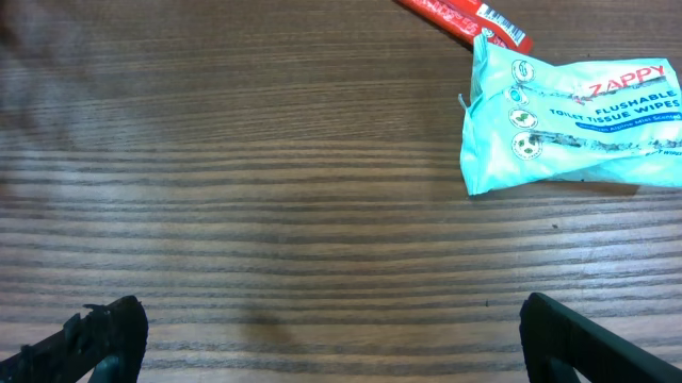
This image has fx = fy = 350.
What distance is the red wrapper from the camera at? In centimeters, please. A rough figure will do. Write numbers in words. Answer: twenty-one centimetres
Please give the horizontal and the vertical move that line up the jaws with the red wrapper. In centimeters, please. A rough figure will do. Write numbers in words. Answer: right: seven centimetres, then up: eight centimetres
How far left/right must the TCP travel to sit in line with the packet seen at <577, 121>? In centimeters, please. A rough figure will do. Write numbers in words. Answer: right: twelve centimetres
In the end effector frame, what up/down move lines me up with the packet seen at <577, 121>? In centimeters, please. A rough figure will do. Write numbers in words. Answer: up: three centimetres
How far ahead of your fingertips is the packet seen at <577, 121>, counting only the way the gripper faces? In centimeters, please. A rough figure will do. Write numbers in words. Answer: ten centimetres
